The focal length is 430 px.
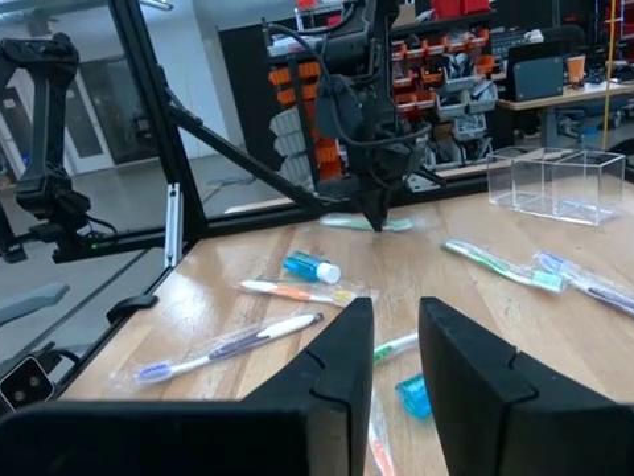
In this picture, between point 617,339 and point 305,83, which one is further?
point 305,83

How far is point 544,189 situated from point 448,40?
6.017 ft

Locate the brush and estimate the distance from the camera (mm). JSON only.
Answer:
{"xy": [354, 224], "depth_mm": 696}

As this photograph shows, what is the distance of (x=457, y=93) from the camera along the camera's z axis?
7.149 feet

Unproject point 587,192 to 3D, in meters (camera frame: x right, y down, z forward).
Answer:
(0.349, -0.059, 0.521)

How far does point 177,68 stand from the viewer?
4.910 m

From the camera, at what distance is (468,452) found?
7.1 cm

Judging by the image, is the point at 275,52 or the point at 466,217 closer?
the point at 466,217

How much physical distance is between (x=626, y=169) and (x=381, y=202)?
40.4 cm

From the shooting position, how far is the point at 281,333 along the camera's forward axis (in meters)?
0.432

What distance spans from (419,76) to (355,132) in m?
1.898

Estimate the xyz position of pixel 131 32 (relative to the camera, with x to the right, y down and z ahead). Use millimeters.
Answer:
(-281, -313, 674)

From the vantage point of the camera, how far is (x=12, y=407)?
38.6 centimetres

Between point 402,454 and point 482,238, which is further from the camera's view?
point 482,238

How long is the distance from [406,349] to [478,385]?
1.042ft

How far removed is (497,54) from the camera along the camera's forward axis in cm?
219.0

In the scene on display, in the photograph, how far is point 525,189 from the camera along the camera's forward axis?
0.596 meters

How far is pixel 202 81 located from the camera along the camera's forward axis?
4.905 meters
